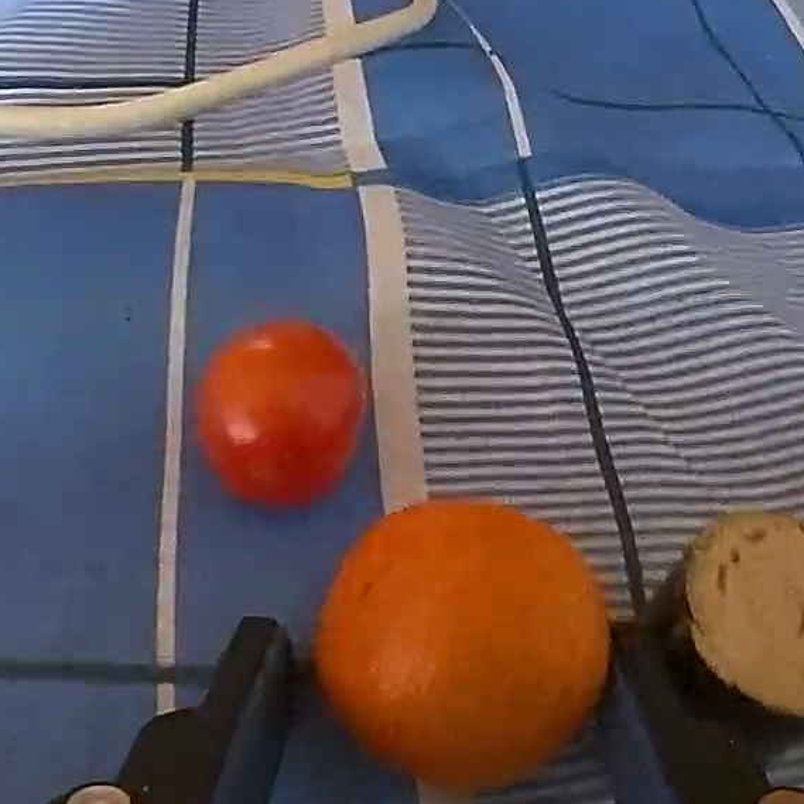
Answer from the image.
Prompt: Is the orange at pixel (465, 630)'s center x pixel coordinate less than the beige chunk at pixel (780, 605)'s?
Response: Yes

Prompt: Suppose the image is cut down the middle and the two halves trade places. Would the beige chunk then sit in the left-hand half?
Response: Yes

